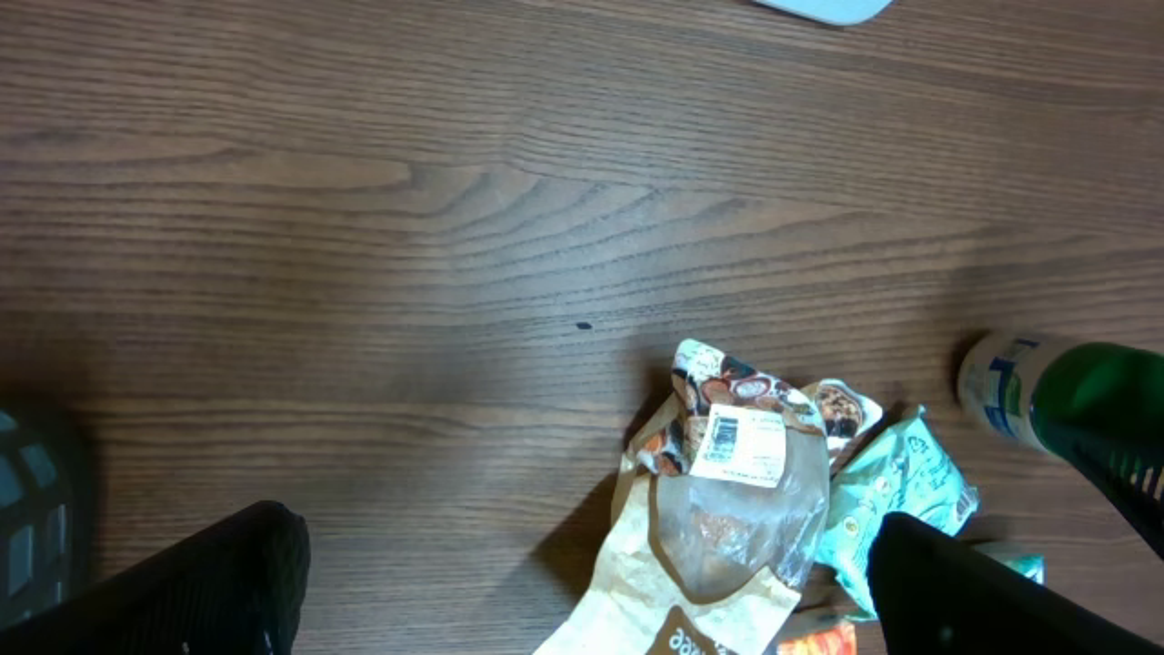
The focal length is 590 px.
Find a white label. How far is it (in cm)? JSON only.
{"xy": [741, 448], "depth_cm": 29.1}
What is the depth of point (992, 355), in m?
0.360
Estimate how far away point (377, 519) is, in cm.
30.7
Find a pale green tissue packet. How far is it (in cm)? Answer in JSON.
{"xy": [899, 479], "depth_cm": 34.9}
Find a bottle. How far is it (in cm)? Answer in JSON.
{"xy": [1061, 392], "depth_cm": 30.8}
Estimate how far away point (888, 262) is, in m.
0.365
